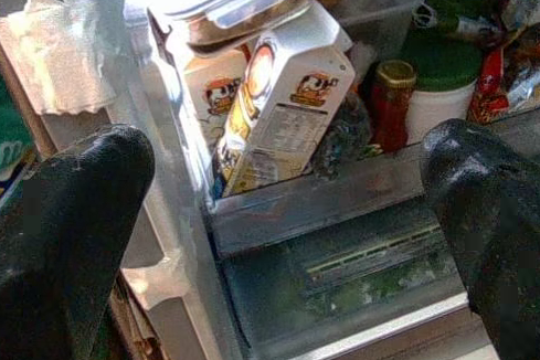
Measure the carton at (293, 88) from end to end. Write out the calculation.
Real span ≈ 17.7 cm
Edges: (250, 189), (326, 12)
Span in the image = √((326 - 250)² + (189 - 12)²) = 193 px
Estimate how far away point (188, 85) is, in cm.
44.1
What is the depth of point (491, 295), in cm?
7.3
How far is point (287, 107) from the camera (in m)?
0.383
